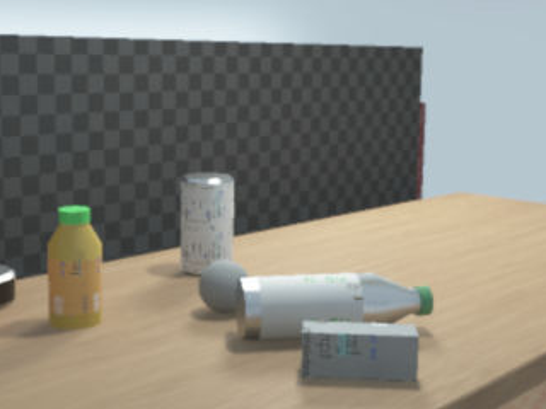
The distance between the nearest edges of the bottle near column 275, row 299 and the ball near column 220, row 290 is 34 millimeters.
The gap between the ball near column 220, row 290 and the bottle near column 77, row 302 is 101 millimeters.
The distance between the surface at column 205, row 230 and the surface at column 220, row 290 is 173 millimeters.
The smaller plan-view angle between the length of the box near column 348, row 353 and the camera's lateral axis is 3 deg.
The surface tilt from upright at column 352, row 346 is 0 deg.
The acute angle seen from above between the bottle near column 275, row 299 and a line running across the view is 12 deg.
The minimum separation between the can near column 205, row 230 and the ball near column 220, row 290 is 116 millimeters.
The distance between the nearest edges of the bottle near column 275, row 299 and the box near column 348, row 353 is 48 millimeters.
